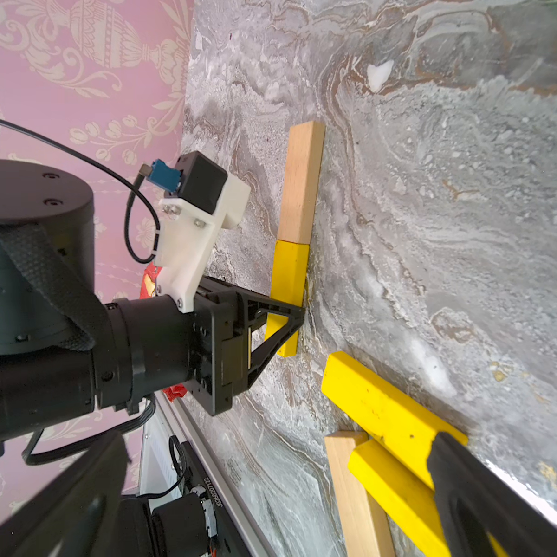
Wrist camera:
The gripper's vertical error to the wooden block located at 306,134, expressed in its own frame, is 6.9cm up.
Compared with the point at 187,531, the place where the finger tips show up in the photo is higher.
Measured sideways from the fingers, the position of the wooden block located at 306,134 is 2.4cm right.
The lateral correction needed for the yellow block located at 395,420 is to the right.
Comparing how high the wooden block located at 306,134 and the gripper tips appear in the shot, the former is higher.
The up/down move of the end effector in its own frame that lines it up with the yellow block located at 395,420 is 6.5cm down.
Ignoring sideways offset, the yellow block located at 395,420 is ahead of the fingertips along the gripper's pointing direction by 6.5cm.
